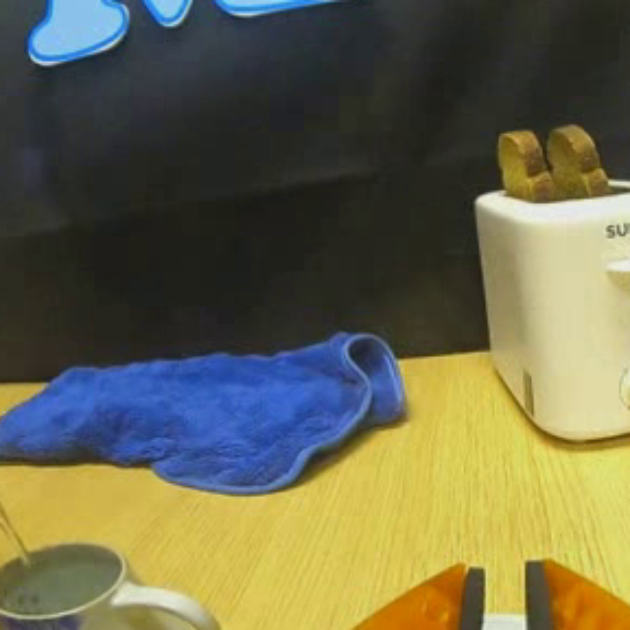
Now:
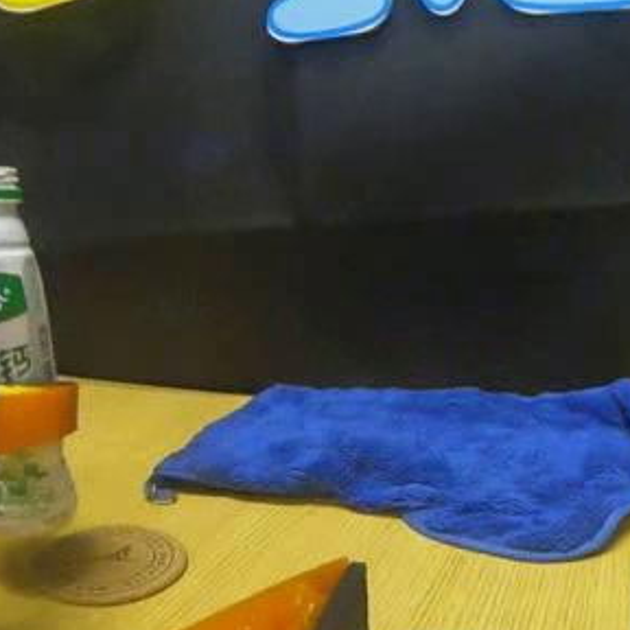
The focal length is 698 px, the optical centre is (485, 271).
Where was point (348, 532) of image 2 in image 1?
[108, 483]
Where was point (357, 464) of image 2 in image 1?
[114, 425]
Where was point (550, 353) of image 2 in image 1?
[295, 318]
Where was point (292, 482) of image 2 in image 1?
[65, 445]
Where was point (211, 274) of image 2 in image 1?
[8, 277]
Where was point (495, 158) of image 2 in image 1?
[224, 149]
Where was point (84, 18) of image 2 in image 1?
out of view
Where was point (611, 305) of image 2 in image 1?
[341, 270]
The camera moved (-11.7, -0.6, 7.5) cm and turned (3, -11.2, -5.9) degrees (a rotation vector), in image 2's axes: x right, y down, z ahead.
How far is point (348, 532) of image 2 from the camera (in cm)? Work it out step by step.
In image 1: (108, 483)
Lens distortion: too large to triangulate
Estimated depth ≈ 38.3 cm
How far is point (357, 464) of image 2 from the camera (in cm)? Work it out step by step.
In image 1: (114, 425)
Lens distortion: too large to triangulate
Estimated depth ≈ 42.9 cm
